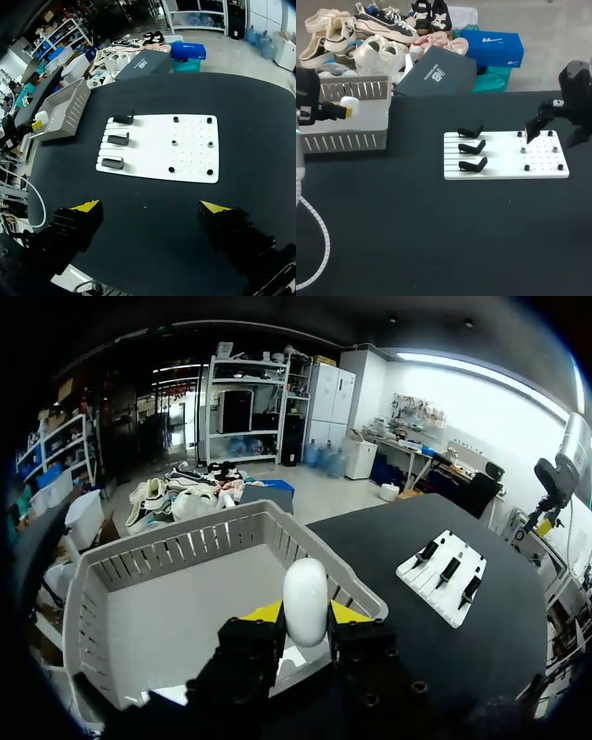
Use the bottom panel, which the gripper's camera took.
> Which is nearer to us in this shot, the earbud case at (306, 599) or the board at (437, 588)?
The earbud case.
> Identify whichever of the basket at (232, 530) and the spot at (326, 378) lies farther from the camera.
The spot at (326, 378).
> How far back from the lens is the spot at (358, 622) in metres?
0.09 m.
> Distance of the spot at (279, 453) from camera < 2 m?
No.
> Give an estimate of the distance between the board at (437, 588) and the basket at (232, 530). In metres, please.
0.36 m.
